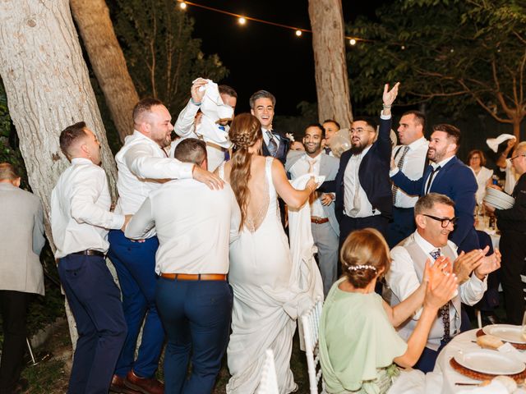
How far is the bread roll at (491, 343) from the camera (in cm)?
217.1
